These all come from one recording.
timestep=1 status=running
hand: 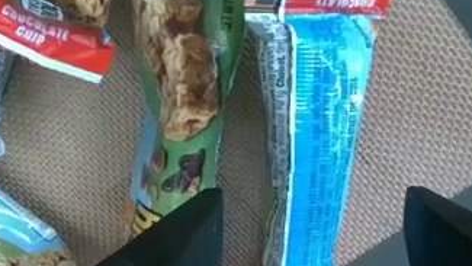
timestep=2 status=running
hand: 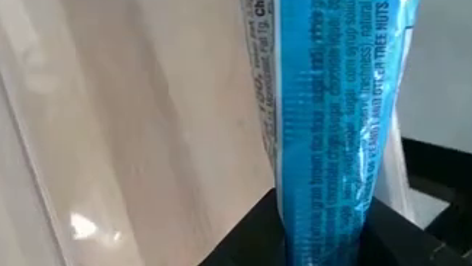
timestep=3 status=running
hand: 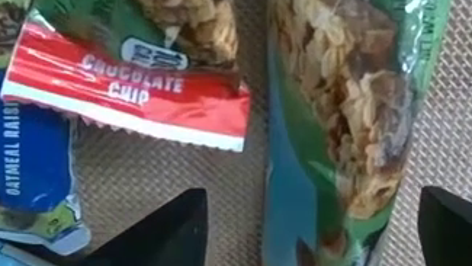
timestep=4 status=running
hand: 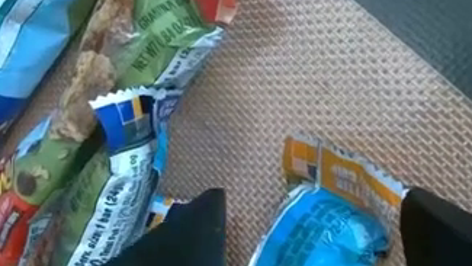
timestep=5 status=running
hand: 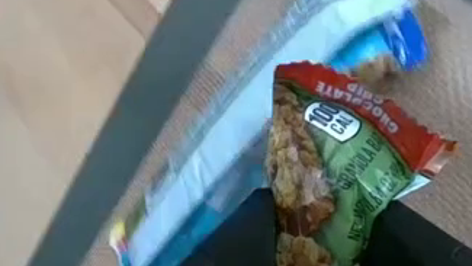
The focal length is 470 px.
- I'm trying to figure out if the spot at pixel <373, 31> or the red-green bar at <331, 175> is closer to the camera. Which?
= red-green bar at <331, 175>
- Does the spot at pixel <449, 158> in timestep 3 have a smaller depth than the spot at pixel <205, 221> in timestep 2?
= Yes
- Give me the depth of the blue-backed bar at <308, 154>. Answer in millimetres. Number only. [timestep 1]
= 118
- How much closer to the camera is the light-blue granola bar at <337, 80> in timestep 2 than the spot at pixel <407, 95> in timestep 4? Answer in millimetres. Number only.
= 46
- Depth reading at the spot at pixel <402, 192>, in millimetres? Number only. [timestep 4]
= 103
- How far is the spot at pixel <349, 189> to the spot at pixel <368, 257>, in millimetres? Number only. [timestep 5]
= 14
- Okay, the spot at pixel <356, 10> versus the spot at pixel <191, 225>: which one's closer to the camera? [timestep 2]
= spot at pixel <356, 10>
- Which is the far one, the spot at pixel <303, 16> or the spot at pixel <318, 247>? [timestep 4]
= spot at pixel <303, 16>
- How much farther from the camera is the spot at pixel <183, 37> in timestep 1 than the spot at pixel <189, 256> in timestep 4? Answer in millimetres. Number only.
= 49
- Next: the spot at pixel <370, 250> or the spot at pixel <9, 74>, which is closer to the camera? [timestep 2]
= spot at pixel <370, 250>
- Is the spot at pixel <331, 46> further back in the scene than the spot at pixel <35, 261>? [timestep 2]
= No
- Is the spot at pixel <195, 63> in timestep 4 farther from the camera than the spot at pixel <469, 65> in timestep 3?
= Yes
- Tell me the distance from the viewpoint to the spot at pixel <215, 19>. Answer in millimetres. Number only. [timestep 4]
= 119
